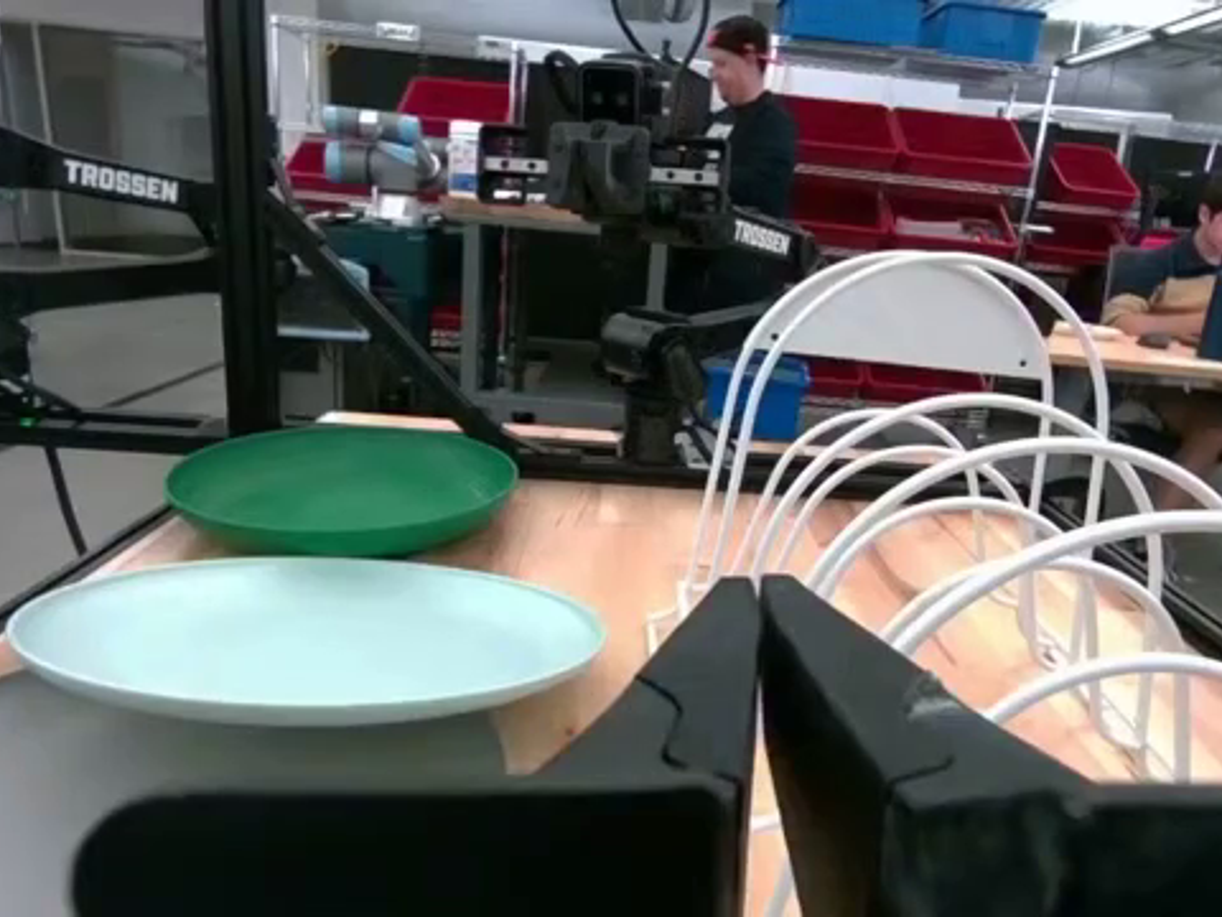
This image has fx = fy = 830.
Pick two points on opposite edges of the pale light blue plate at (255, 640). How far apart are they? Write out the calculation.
Actual size ≈ 26.7 cm
Edge pixels: (11, 641), (602, 641)
Size in pixels = 602 - 11 = 591 px
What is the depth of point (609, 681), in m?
0.453
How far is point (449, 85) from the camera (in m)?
3.395
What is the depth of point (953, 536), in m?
0.702
